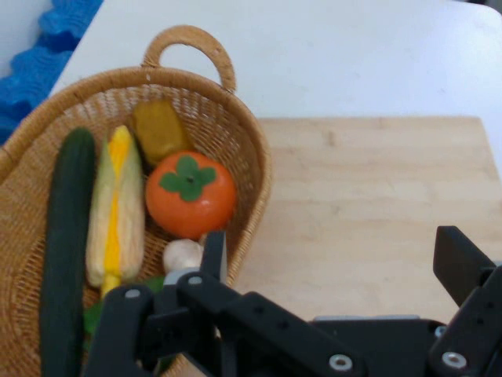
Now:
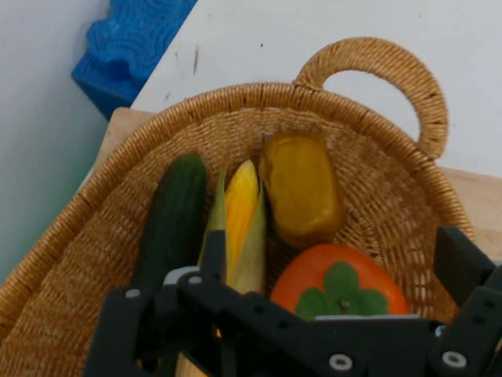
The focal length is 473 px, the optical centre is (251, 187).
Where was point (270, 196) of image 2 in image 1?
[138, 137]
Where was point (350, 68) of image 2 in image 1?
[169, 44]
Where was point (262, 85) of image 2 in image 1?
[121, 69]
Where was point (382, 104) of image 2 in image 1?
hidden
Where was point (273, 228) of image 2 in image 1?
[145, 160]
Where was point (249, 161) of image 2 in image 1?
[122, 125]
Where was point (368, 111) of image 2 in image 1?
[189, 73]
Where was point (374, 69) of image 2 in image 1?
[182, 40]
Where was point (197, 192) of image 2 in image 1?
[87, 148]
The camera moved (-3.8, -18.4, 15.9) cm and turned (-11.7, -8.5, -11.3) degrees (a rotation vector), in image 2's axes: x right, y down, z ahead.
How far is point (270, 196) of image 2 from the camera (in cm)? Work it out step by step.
Match in image 1: (138, 137)
Lens distortion: small
With the camera's turn undone = (138, 137) rotated by (11.7, 8.5, 11.3) degrees = (228, 23)
Shift in y = 23 − 196 = -173 px
Pixels from centre = 23 − 187 = -164 px
Depth = (focal length × move down − pixels from centre × move ahead) ÷ shift = (473 × (-18.4) − (-164) × 15.9) ÷ (-173) = (-8703.2 − (-2607.6)) ÷ (-173) = -6095.6 ÷ (-173) = 35.2 cm
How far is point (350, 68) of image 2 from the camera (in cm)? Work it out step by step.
Match in image 1: (169, 44)
Lens distortion: small
With the camera's turn undone = (169, 44) rotated by (11.7, 8.5, 11.3) degrees = (277, -75)
Shift in y = -75 − 68 = -143 px
Pixels from centre = -75 − 187 = -262 px
Depth = (focal length × move down − pixels from centre × move ahead) ÷ shift = (473 × (-18.4) − (-262) × 15.9) ÷ (-143) = (-8703.2 − (-4165.8)) ÷ (-143) = -4537.4 ÷ (-143) = 31.7 cm
